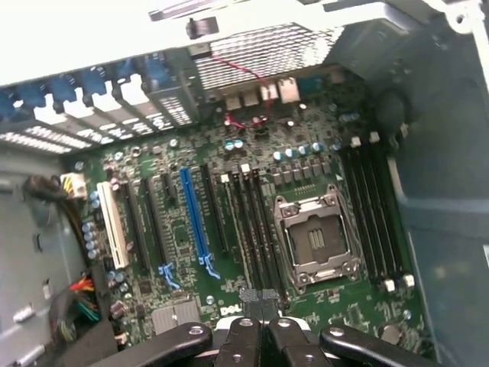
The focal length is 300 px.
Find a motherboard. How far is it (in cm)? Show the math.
Pixel: (270, 195)
Edges: (107, 280), (396, 210)
Span in the image = √((396 − 107)² + (280 − 210)²) = 297 px
Physical span ≈ 30.6 cm
Depth = focal length × physical span ÷ span in the image = 300 × 30.6 ÷ 297 = 30.9 cm
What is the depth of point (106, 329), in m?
0.273
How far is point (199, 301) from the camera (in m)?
0.309
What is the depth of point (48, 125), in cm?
22.1
